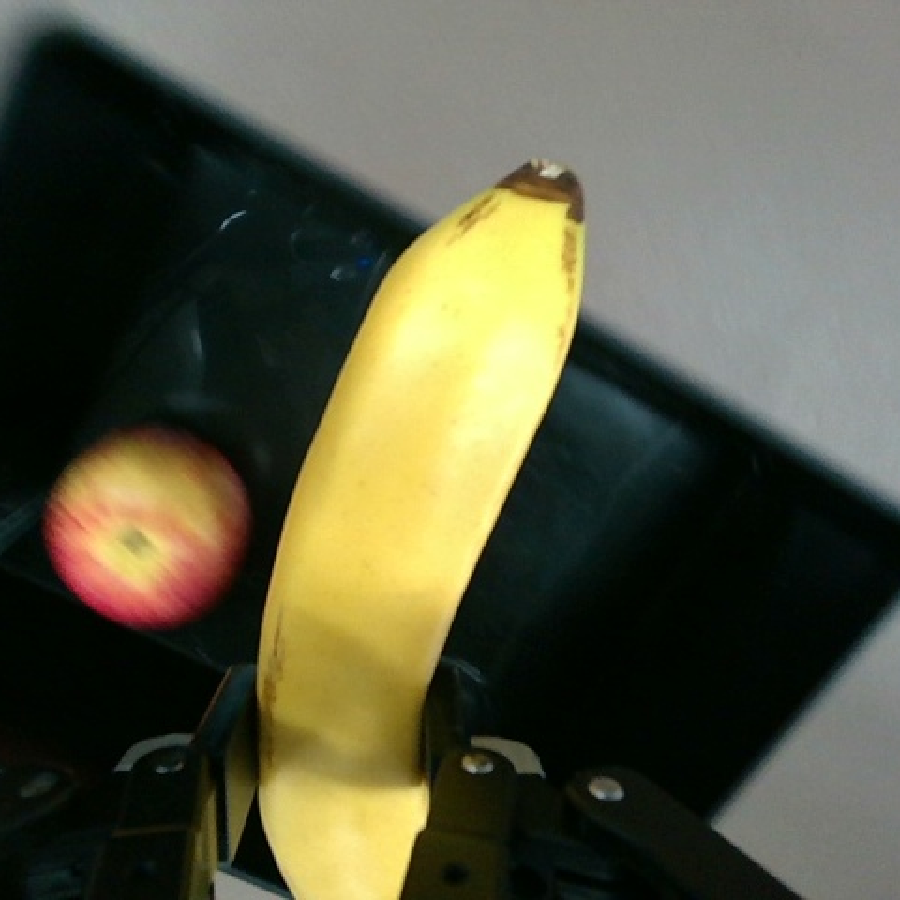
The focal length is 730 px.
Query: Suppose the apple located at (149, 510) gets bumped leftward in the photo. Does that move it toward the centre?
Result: No
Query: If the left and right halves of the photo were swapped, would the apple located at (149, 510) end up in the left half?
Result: No
